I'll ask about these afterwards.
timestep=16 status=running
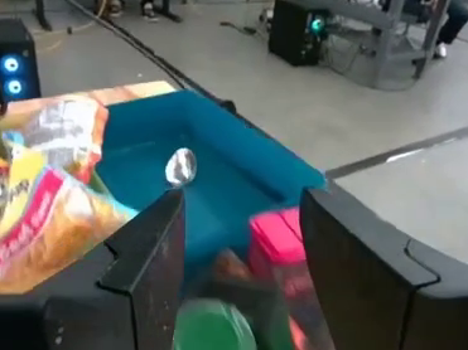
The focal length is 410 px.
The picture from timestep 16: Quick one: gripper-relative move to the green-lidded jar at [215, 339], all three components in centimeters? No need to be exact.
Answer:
1 centimeter left, 10 centimeters down, 5 centimeters forward.
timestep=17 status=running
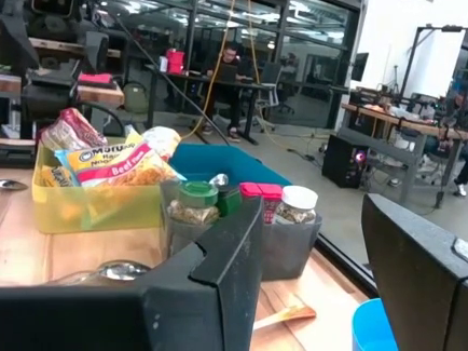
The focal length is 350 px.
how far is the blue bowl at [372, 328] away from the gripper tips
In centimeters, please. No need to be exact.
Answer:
29 centimeters.
